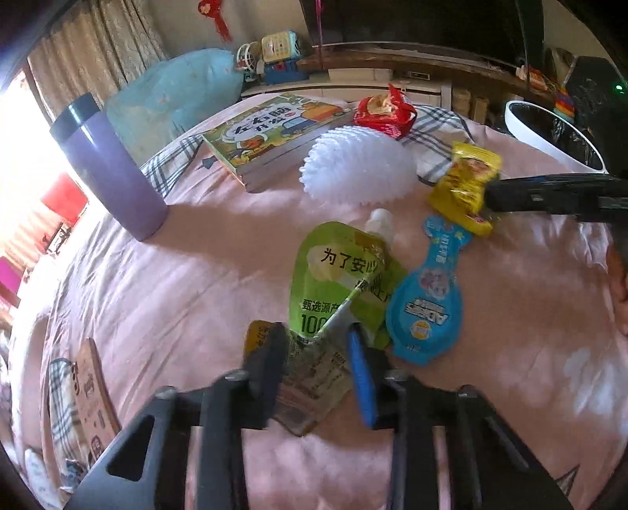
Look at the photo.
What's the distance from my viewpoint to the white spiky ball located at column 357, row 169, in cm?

15.3

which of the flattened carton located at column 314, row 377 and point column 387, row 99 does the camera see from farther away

point column 387, row 99

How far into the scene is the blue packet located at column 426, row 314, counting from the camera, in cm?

11.9

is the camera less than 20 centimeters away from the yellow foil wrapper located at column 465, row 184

Yep.

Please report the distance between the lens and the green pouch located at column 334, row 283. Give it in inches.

5.1

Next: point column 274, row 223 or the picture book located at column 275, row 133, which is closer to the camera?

point column 274, row 223

